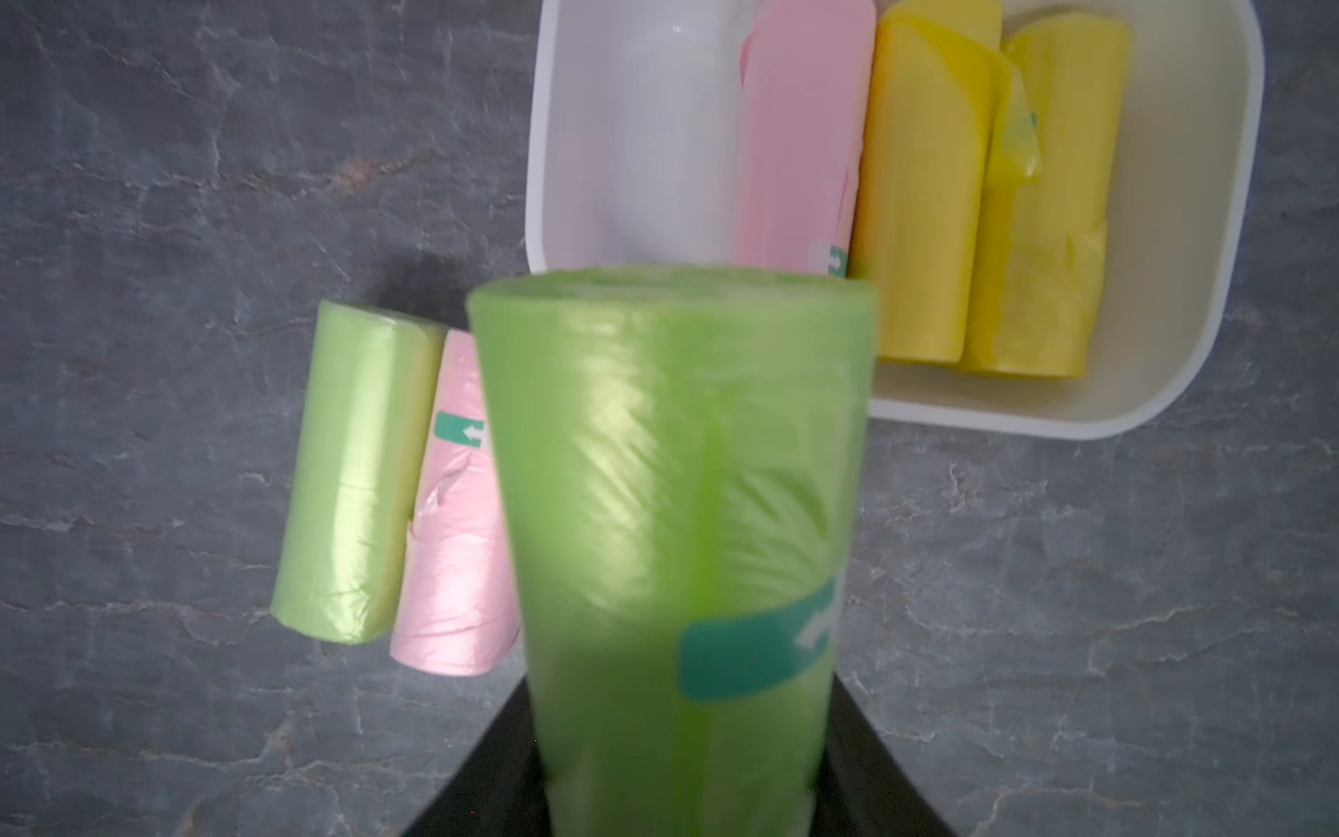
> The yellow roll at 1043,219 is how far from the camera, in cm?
17.9 cm
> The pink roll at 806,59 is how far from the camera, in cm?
17.6 cm
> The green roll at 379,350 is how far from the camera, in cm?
17.8 cm
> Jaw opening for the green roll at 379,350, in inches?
1.9 in
